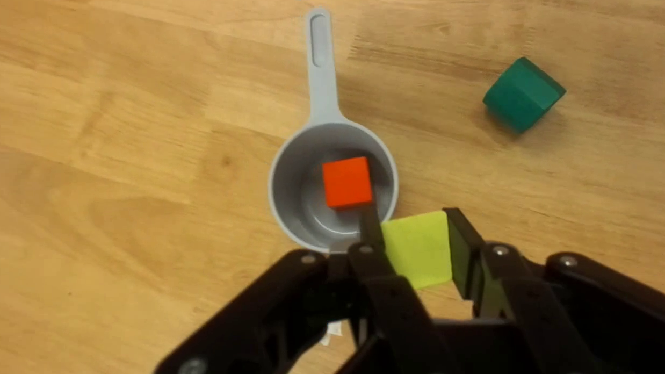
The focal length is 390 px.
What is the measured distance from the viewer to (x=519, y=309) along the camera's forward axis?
0.091m

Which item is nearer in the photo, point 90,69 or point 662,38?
point 662,38

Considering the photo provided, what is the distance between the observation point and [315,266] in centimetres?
11.6

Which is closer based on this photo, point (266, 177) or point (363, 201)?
point (363, 201)

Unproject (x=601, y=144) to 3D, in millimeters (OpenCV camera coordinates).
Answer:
(192, -30, 279)

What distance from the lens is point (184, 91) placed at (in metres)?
0.353

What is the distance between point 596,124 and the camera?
0.924 feet

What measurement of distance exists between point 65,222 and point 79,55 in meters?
0.160

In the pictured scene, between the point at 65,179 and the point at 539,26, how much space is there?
42.3cm

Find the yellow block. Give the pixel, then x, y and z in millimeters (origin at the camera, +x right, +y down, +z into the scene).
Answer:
[419, 256], at (34, 27, 153)

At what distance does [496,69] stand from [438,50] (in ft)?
0.153

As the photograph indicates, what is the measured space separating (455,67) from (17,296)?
1.397 ft

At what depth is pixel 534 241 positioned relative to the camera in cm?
27.8

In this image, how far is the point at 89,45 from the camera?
1.248ft

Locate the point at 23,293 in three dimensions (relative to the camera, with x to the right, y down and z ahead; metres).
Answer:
(-0.276, 0.095, 0.355)

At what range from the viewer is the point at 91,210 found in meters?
0.354

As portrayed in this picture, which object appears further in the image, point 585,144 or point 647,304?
point 585,144

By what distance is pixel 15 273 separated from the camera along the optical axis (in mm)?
360
